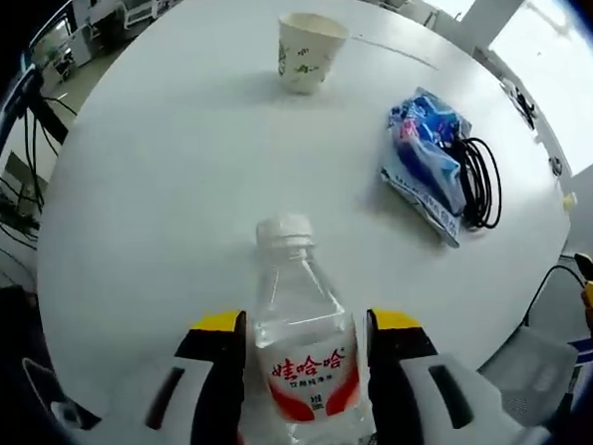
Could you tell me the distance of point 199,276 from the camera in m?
0.137

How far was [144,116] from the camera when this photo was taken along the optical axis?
168 millimetres

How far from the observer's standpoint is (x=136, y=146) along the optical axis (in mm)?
157

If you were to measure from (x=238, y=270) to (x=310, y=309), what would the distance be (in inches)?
3.03

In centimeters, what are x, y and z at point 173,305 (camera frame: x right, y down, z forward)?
(-9.1, 6.1, 12.8)

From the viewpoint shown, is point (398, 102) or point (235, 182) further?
point (398, 102)

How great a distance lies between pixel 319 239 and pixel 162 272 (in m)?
0.124

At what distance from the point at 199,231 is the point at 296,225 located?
0.085 m

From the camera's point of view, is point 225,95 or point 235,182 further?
point 225,95

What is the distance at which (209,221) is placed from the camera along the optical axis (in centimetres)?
15.0

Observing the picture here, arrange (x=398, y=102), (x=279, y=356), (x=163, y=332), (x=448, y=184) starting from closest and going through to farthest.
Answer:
1. (x=279, y=356)
2. (x=163, y=332)
3. (x=448, y=184)
4. (x=398, y=102)

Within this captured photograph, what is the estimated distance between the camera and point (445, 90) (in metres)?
0.282

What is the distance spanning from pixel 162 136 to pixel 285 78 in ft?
0.452

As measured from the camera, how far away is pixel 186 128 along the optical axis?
0.556ft

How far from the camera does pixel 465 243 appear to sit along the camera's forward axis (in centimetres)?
17.9

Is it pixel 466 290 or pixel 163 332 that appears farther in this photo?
pixel 466 290

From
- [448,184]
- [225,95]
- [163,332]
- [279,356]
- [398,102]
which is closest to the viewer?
[279,356]

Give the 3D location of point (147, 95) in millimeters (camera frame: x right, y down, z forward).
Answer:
(-191, -158, 177)

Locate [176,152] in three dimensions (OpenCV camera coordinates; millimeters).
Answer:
(-109, -63, 161)

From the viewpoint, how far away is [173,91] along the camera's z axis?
0.182 meters

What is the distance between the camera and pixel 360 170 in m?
0.181

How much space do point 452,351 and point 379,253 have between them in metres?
0.147

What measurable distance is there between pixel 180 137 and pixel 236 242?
0.117 meters
